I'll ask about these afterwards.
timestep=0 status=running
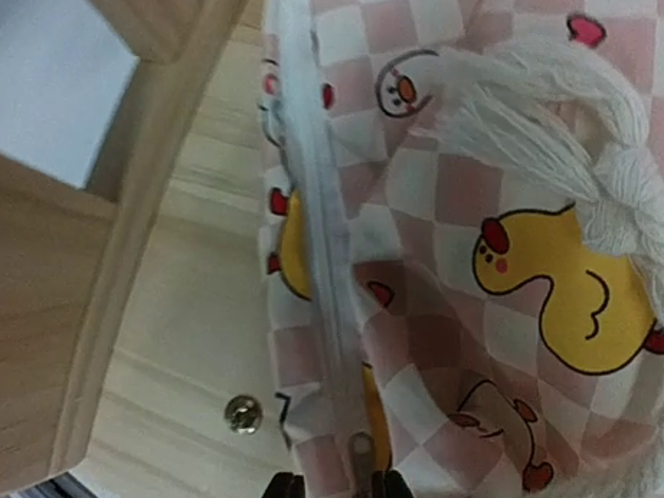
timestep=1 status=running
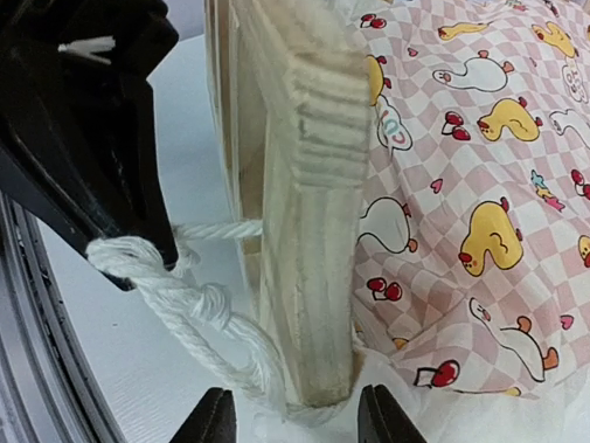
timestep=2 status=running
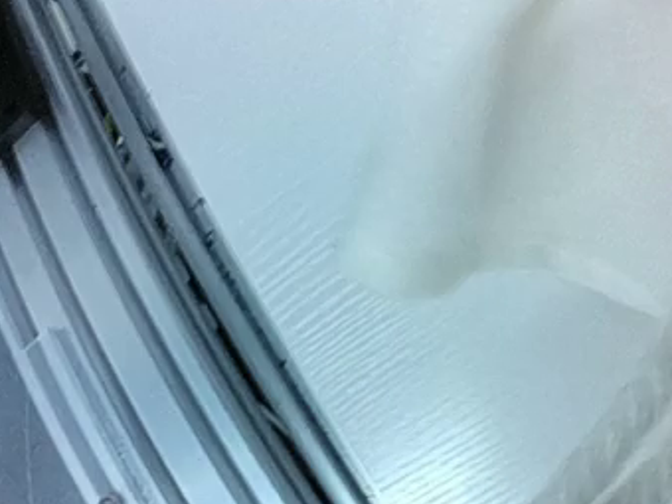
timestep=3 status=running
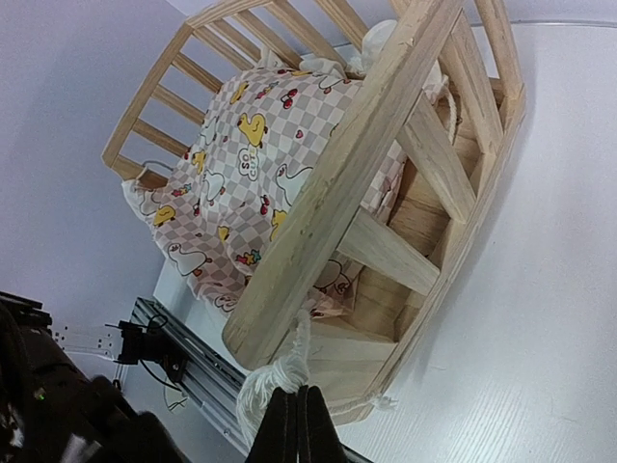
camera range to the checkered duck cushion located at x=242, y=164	404 millimetres.
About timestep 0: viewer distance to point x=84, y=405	147 millimetres.
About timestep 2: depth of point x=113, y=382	286 millimetres.
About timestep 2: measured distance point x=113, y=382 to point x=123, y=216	73 millimetres.
